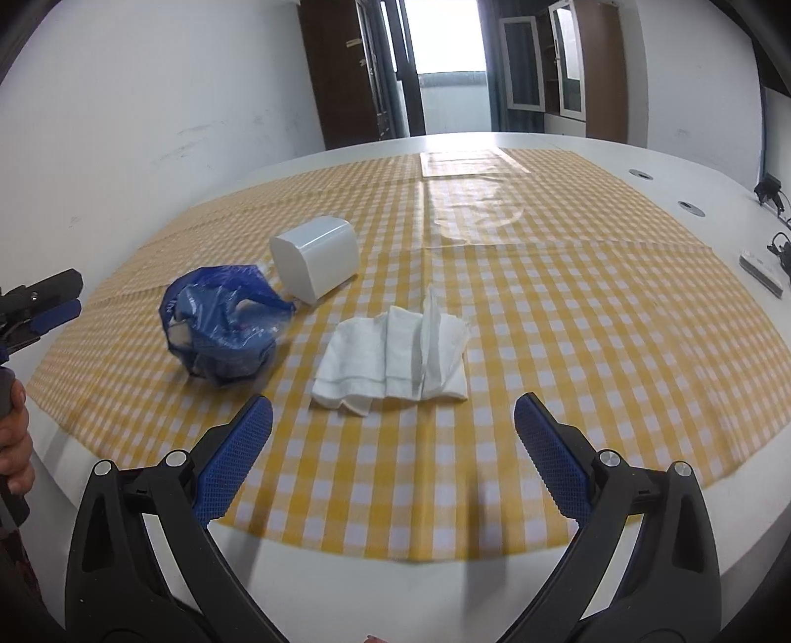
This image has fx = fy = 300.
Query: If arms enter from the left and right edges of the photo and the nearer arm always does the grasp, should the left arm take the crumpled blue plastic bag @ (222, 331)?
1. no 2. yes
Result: 2
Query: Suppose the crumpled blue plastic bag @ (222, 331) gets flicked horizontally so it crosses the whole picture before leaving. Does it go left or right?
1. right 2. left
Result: 1
